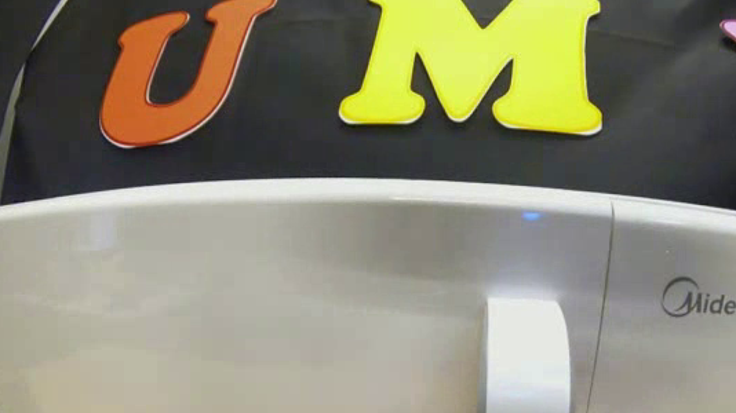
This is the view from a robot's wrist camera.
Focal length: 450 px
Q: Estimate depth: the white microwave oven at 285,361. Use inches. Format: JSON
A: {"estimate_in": 4.7}
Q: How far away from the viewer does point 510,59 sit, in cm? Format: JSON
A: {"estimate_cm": 55.3}
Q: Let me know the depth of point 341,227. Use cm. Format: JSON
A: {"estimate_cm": 11.6}
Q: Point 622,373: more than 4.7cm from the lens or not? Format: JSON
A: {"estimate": true}
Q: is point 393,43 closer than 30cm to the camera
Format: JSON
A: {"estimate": false}
